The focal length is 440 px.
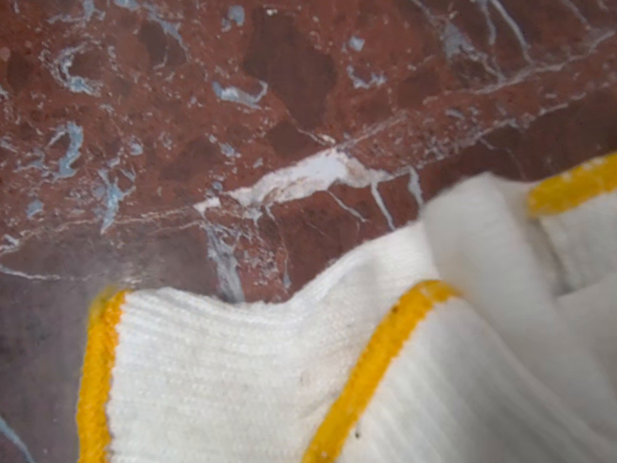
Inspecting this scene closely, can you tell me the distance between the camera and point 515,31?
138mm

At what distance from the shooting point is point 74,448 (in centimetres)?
11.2

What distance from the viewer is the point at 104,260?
124mm

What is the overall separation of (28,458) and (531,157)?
0.511 feet

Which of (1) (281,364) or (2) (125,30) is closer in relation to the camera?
(1) (281,364)

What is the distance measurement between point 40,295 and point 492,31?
0.149 m

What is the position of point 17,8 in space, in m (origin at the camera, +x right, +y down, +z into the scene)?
(-0.090, -0.063, 0.146)

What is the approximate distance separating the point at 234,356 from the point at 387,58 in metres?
0.092

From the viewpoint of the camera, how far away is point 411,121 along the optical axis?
132mm

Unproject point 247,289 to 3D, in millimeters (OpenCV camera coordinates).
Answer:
(-17, 15, 121)

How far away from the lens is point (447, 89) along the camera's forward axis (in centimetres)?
13.4

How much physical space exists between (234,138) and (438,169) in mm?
59

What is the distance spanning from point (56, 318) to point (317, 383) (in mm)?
73

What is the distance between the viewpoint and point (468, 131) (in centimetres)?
13.0

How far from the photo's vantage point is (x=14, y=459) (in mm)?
112

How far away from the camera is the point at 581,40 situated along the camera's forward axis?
0.447 feet

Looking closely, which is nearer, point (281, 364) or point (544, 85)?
point (281, 364)

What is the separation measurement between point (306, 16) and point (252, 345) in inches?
3.70

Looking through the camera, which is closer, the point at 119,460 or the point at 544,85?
the point at 119,460

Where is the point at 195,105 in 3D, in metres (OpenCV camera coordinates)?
(-0.033, -0.034, 0.135)

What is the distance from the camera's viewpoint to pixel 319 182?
0.128 metres
